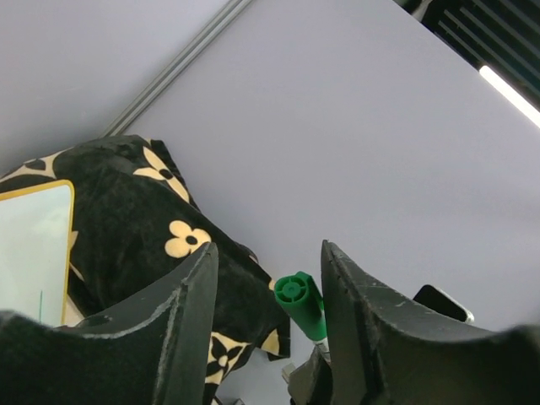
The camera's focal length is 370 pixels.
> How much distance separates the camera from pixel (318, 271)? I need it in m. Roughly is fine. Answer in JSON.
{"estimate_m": 0.87}
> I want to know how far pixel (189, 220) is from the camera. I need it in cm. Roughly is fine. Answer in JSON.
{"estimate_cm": 78}
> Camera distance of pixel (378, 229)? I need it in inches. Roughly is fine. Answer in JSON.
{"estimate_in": 33}
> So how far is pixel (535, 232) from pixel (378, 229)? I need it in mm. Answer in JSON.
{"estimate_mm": 326}
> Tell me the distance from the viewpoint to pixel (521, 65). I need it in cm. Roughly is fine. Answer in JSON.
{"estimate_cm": 241}
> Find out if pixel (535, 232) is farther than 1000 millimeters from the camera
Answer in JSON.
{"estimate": false}
